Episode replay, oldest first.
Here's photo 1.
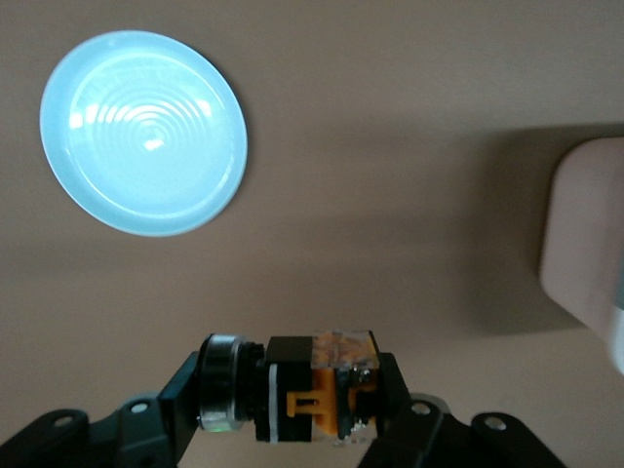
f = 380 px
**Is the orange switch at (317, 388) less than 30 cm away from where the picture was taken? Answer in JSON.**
{"result": true}

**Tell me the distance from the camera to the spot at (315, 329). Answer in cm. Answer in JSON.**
{"result_cm": 45.0}

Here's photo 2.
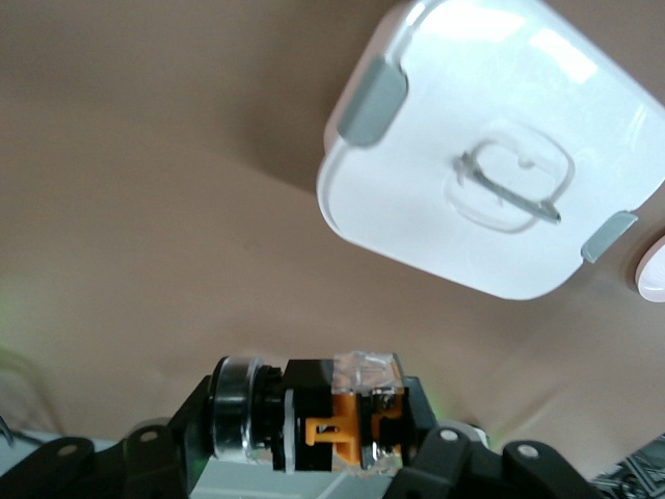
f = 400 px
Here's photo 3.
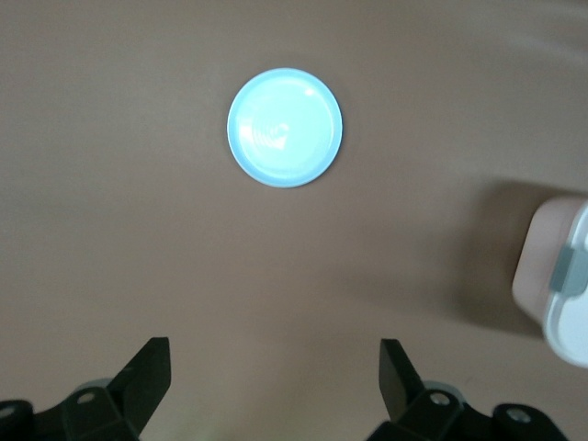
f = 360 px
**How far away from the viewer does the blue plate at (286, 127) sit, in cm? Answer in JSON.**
{"result_cm": 57.7}

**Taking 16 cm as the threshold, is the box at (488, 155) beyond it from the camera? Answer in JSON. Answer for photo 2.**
{"result": true}

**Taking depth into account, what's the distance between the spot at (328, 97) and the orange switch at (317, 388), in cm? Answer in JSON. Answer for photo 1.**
{"result_cm": 31.2}

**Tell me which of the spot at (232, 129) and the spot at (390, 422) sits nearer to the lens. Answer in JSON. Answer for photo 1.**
{"result": "spot at (390, 422)"}

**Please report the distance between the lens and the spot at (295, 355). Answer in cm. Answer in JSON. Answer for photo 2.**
{"result_cm": 69.0}

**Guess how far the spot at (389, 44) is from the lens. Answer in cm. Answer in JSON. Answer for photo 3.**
{"result_cm": 55.8}

